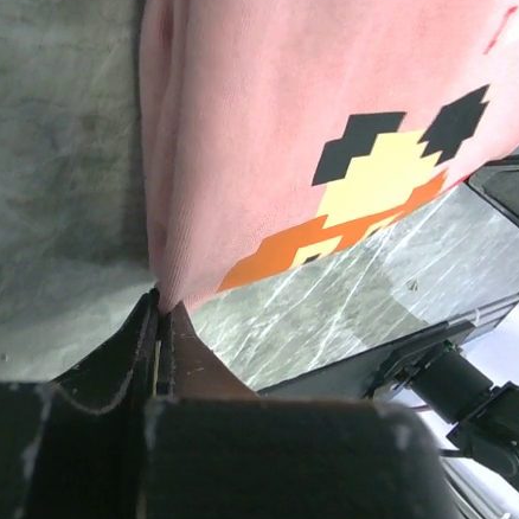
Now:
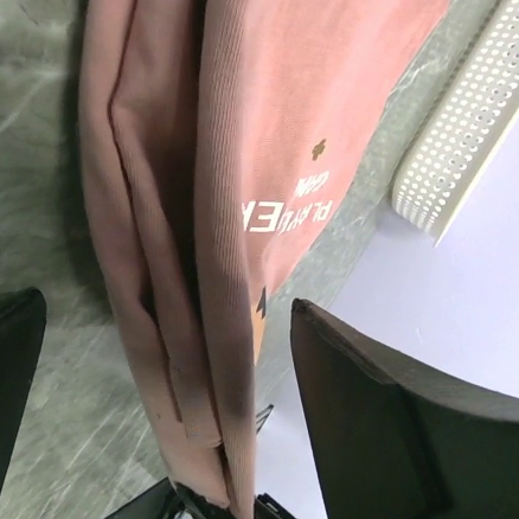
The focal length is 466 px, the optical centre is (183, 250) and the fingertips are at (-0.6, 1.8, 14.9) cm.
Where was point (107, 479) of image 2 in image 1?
[311, 329]
